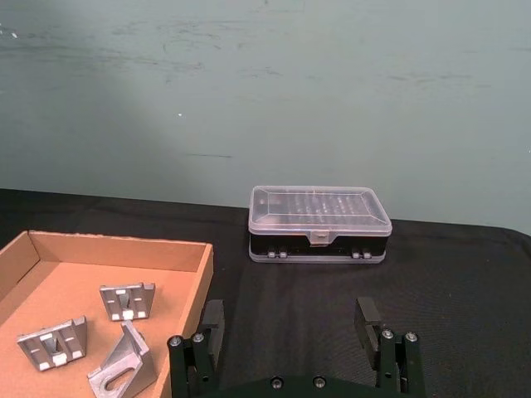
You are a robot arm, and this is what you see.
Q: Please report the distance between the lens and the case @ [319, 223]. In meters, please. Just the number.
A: 0.356
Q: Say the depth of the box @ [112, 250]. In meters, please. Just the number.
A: 0.346
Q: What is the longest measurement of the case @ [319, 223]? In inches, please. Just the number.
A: 6.1
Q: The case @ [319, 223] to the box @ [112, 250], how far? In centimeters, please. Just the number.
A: 22.4
